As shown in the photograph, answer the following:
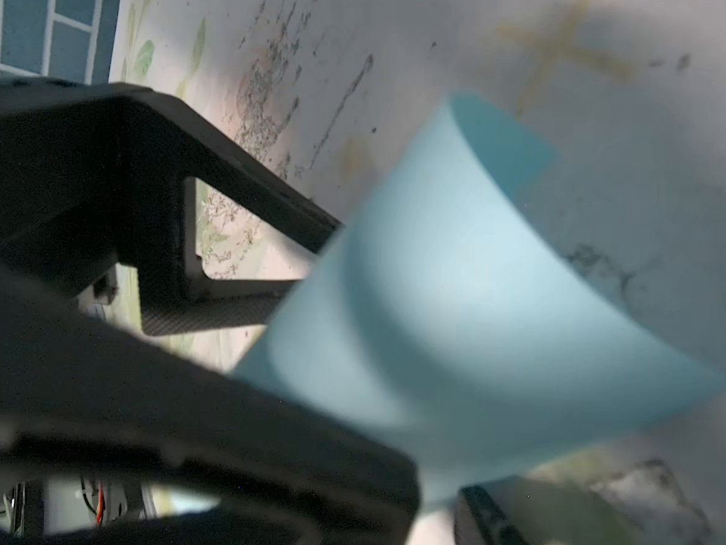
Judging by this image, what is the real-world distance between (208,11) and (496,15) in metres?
0.19

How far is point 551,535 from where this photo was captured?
0.284 feet

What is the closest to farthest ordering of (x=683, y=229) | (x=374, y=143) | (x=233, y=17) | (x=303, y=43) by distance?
(x=683, y=229)
(x=374, y=143)
(x=303, y=43)
(x=233, y=17)

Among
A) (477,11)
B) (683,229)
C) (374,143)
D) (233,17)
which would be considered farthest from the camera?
(233,17)

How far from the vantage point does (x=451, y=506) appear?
0.10 metres

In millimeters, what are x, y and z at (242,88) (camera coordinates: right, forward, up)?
(-57, 192, 81)

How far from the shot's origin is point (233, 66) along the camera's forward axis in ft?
0.65

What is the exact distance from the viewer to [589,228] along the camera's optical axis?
84mm

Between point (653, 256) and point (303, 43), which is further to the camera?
point (303, 43)

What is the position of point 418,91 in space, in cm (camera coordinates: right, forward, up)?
(1.5, 11.6, 4.7)

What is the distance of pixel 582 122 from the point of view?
0.280 feet

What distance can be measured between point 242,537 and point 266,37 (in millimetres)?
177

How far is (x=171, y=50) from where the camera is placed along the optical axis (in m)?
0.27

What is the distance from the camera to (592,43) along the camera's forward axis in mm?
84

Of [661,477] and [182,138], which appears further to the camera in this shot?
[182,138]

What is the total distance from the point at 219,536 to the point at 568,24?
11.0 centimetres

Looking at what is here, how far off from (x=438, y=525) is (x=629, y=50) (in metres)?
0.11

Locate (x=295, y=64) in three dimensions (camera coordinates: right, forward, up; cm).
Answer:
(-2.7, 16.1, 7.6)

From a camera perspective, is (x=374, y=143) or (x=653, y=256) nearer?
(x=653, y=256)

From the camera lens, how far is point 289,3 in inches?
6.50

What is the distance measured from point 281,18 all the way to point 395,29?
0.229 feet

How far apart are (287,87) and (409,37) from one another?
0.06m

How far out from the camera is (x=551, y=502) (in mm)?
87
